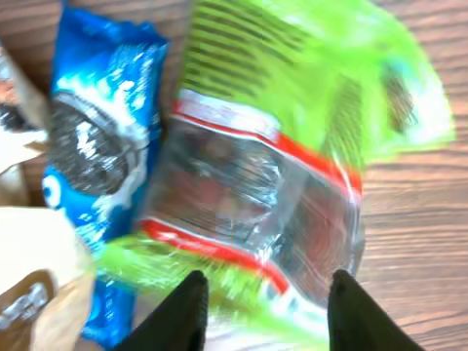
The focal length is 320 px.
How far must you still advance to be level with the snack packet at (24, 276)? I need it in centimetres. 5.2 cm
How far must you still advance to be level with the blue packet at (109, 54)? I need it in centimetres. 7.2 cm
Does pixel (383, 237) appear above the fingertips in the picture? yes
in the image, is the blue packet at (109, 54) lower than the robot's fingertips no
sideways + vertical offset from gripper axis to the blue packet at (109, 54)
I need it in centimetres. left 6.5 cm, up 6.0 cm
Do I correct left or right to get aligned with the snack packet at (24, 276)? left
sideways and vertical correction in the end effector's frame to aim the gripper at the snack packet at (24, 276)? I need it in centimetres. left 12.3 cm, down 4.6 cm
